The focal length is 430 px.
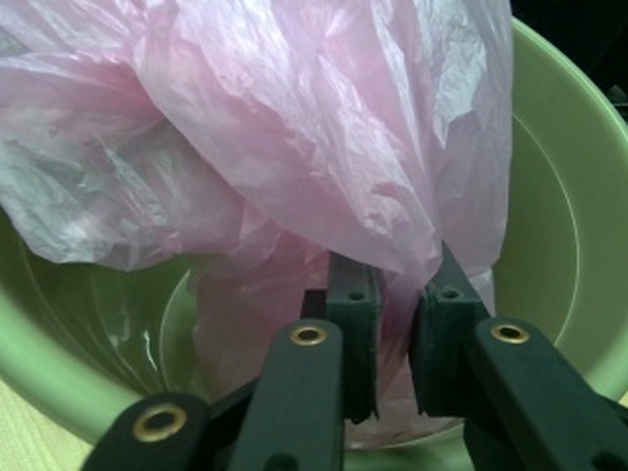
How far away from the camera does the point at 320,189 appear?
8.3 centimetres

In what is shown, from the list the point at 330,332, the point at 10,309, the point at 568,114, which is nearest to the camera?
the point at 330,332

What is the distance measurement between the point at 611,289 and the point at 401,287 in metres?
0.093

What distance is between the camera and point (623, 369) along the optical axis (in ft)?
0.302

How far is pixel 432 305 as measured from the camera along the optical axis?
0.078 meters

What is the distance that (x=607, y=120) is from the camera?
0.154 metres

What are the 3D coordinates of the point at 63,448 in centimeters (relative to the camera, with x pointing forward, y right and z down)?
(24.2, -13.5, 11.6)

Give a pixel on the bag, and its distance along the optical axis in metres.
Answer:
(311, 128), 0.080 metres

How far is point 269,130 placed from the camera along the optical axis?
0.081 metres

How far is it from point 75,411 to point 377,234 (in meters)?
0.064

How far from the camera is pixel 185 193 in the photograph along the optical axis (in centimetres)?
10.7

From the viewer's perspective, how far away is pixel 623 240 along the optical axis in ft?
0.450

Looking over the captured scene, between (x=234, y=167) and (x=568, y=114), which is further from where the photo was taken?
(x=568, y=114)

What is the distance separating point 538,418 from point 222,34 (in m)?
0.083

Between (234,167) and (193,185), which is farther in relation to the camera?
(193,185)

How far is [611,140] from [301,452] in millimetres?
165

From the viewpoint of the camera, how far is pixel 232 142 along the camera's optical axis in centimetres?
8.3

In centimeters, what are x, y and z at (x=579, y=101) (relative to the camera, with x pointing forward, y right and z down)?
(16.4, 10.8, -5.5)

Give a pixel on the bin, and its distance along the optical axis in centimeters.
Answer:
(605, 244), 14.4 centimeters
